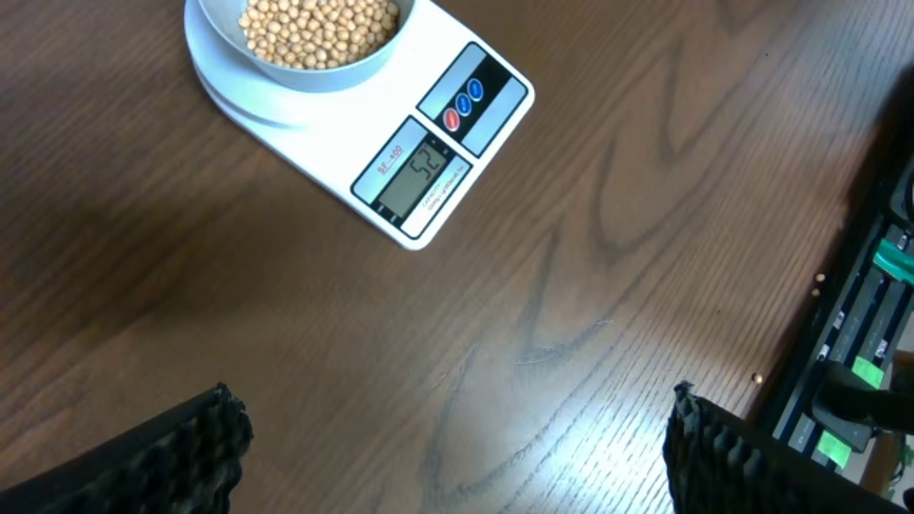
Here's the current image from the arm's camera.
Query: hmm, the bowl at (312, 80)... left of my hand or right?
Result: left
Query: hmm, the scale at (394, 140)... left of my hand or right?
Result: left
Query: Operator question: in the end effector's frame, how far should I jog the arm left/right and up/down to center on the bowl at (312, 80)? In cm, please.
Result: 8.2 centimetres to the left, 4.7 centimetres up
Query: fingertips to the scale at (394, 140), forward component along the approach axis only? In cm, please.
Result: approximately 24.0 centimetres
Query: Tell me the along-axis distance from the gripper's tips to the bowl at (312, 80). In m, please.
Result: approximately 0.203 metres
